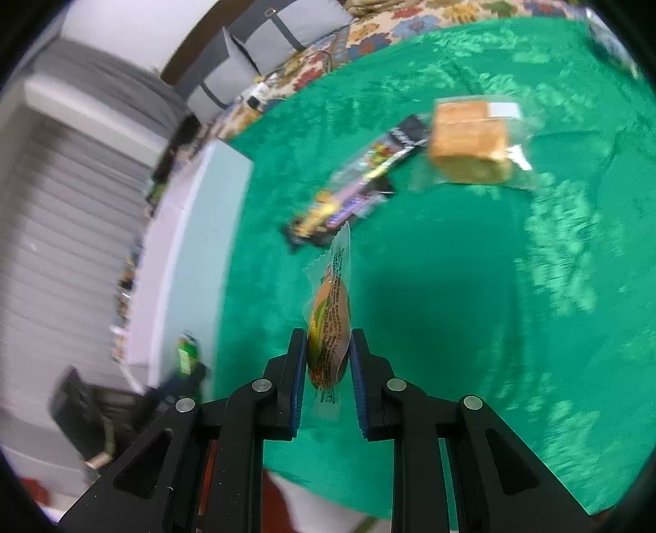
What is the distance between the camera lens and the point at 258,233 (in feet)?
1.229

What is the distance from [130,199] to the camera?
7.827ft

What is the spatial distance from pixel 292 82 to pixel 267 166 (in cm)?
56.0

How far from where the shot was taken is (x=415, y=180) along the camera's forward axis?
0.754 ft

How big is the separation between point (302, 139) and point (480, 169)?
31.5 centimetres

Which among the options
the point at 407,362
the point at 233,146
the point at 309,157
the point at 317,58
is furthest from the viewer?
the point at 317,58

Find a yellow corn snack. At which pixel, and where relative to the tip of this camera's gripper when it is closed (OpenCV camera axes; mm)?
[329, 324], offset (1, -13, -18)

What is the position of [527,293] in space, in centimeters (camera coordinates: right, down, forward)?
(14.9, 1.6, 14.2)

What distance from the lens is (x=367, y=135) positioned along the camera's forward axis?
0.293 m

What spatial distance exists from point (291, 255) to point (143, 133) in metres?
1.897

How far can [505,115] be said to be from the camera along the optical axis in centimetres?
12.9

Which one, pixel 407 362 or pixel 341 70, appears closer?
pixel 407 362

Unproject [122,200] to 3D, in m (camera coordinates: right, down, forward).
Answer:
(-2.494, -0.882, 2.298)

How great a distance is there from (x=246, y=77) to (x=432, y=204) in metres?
1.363

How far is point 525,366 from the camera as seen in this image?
12.7cm

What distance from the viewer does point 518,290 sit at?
147 millimetres

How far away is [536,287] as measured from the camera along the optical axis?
0.451 ft

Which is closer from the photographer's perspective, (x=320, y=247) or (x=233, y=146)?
(x=320, y=247)
